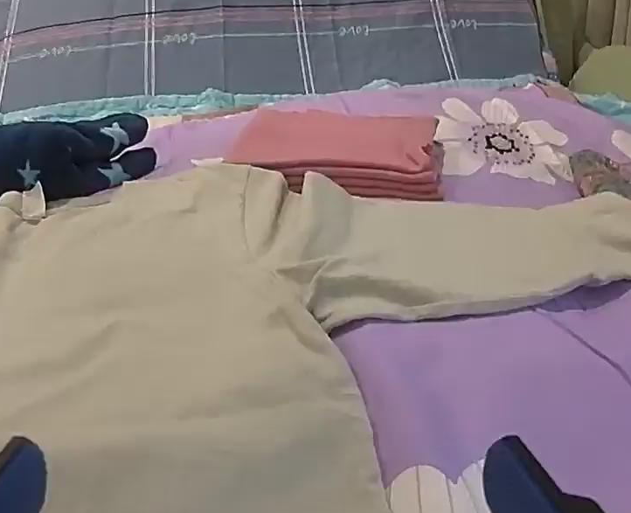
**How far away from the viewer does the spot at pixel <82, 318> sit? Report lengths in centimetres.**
The spot at pixel <82, 318> sits about 32.7 cm away.

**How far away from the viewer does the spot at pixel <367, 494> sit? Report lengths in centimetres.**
The spot at pixel <367, 494> sits about 22.3 cm away.

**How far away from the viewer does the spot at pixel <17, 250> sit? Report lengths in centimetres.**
The spot at pixel <17, 250> sits about 39.7 cm away.

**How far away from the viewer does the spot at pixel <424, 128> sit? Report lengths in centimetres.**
The spot at pixel <424, 128> sits about 63.1 cm away.

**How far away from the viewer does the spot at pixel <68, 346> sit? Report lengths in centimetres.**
The spot at pixel <68, 346> sits about 30.3 cm away.

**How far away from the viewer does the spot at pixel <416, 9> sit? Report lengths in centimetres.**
The spot at pixel <416, 9> sits about 110.7 cm away.

